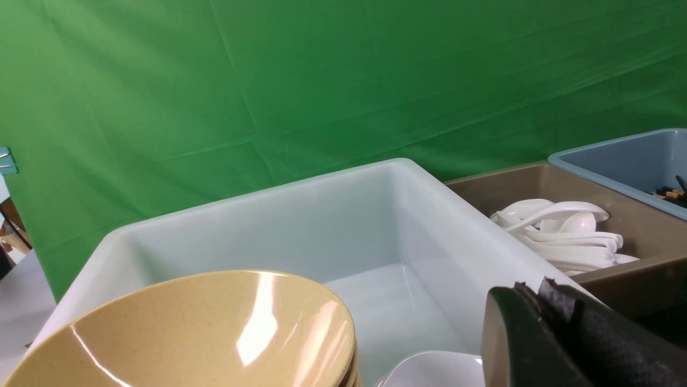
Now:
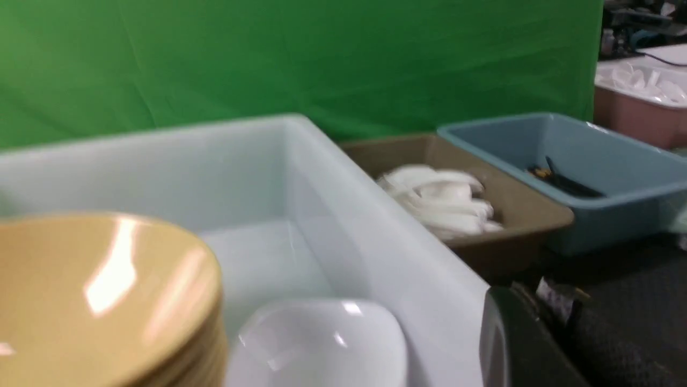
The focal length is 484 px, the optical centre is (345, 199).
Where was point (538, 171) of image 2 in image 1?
[668, 192]
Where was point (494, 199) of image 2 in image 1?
[623, 228]
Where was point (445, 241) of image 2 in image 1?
[572, 276]
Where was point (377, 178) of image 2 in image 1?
[489, 215]
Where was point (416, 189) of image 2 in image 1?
[533, 222]
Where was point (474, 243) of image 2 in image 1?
[605, 277]
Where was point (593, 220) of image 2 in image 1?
out of view
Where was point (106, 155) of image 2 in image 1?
[234, 213]
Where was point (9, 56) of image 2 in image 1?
[151, 134]
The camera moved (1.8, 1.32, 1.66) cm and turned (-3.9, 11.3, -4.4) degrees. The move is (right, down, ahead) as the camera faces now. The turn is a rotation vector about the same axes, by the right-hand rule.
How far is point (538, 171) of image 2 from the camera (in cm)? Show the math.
Same point in image 1: (668, 192)
Lens distortion: small
With the camera's turn undone = (668, 192) rotated by (3.9, -11.3, 4.4) degrees = (546, 180)
Disparity in y = 180 - 171 = 9 px, too small to triangulate
Depth ≈ 80.5 cm
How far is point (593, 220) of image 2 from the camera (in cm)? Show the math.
Same point in image 1: out of view, so can't triangulate
Depth ≈ 54.3 cm
